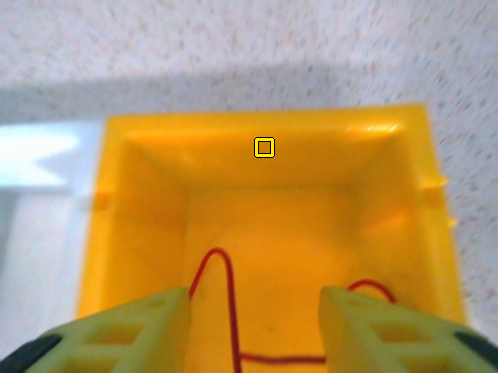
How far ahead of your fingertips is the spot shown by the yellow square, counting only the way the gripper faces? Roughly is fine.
47 millimetres

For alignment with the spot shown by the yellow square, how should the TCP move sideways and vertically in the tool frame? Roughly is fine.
4 millimetres to the right, 34 millimetres up

